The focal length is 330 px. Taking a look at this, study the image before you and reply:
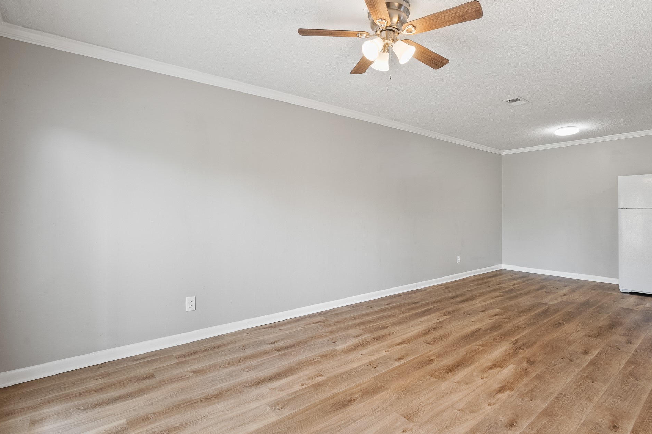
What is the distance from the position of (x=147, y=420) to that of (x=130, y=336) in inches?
41.7

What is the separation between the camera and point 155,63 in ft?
9.47

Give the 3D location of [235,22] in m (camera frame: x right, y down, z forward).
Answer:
(-0.63, -1.35, 2.33)

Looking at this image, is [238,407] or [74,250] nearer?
[238,407]

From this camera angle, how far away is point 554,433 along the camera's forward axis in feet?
5.80

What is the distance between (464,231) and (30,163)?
5.94 m

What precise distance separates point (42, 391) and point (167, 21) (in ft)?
8.69

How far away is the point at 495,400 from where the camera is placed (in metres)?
2.08

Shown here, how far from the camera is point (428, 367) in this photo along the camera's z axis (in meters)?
2.53

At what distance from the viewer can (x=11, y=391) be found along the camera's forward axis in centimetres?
221

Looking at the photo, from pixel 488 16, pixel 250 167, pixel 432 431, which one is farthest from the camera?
pixel 250 167

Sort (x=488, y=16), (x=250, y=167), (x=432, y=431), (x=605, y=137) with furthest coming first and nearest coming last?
(x=605, y=137), (x=250, y=167), (x=488, y=16), (x=432, y=431)

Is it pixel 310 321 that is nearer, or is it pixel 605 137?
pixel 310 321

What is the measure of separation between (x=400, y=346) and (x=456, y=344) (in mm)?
525

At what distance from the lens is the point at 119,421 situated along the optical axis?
189cm

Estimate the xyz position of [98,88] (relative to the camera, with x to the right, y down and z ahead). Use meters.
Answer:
(-1.81, -1.02, 2.67)

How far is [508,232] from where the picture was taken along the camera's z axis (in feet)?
22.2

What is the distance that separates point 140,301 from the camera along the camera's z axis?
2.81 m

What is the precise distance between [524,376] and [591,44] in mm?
2567

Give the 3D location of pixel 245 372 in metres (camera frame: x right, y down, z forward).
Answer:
(-0.60, 1.16, 2.46)

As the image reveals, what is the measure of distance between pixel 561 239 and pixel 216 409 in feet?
21.3

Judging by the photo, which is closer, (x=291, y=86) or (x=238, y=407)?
(x=238, y=407)

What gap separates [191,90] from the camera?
310cm
